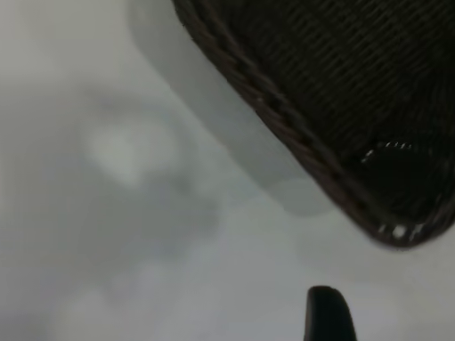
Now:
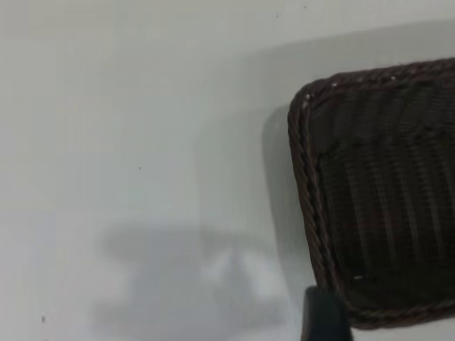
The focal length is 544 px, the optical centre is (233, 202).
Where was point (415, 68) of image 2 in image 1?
out of view
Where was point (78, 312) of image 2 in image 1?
out of view
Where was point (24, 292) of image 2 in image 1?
out of view
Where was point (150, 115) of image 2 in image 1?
out of view
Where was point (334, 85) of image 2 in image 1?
out of view
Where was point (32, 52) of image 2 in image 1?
out of view
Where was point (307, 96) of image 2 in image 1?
out of view
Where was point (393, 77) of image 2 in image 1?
out of view
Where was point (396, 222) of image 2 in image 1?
[417, 68]
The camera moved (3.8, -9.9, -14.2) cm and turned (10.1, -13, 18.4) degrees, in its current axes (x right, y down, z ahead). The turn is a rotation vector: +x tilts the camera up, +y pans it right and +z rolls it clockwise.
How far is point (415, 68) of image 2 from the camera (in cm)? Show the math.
In image 1: out of view, so can't triangulate
Depth by eye ≈ 43.4 cm
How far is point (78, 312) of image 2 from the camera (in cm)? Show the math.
In image 1: out of view, so can't triangulate
Depth by eye ≈ 49.4 cm
